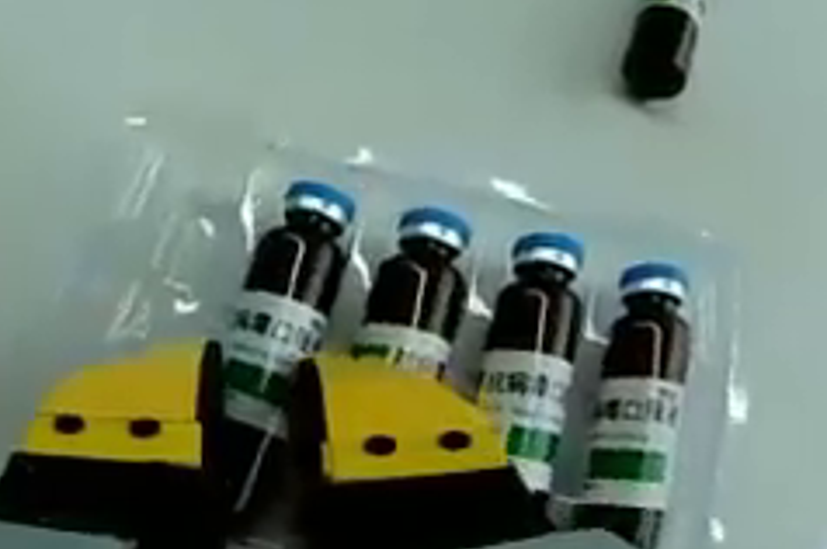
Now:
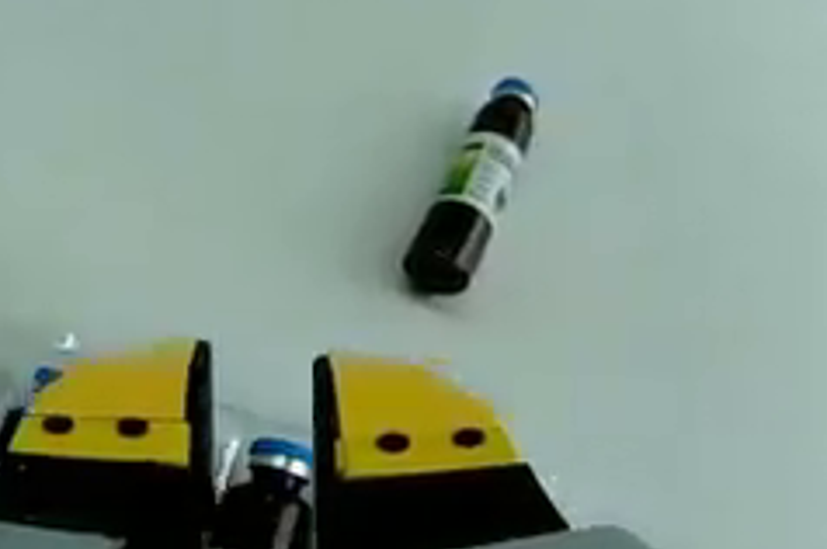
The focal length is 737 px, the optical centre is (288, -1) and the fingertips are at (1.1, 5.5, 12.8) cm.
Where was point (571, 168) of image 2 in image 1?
out of view
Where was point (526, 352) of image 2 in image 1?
[734, 154]
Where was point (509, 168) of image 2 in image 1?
out of view
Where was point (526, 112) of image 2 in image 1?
out of view
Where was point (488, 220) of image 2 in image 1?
[695, 24]
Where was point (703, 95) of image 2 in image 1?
out of view
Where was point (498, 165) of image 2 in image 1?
out of view
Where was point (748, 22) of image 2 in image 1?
out of view
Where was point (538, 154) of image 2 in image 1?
out of view
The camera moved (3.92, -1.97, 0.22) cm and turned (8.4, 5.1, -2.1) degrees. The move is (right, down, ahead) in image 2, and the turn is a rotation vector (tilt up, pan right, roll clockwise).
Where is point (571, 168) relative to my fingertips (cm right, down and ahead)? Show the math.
In image 1: out of view, so can't triangulate
Depth ≈ 20.7 cm
Right of the camera ≈ 8.5 cm
Down from the camera ≈ 5.1 cm
Offset = (right, down, depth) - fingertips = (8.5, 5.1, 20.7) - (1.1, 5.5, 12.8) = (7.4, -0.4, 7.9) cm
Would closing now pinch that exact spot? no
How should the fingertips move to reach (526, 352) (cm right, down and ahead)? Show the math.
In image 1: (734, 154)
Lens distortion: too large to triangulate
Depth ≈ 16.3 cm
Right of the camera ≈ 6.0 cm
Down from the camera ≈ 8.9 cm
Offset = (right, down, depth) - fingertips = (6.0, 8.9, 16.3) - (1.1, 5.5, 12.8) = (4.9, 3.4, 3.5) cm
Would closing now pinch that exact spot? no
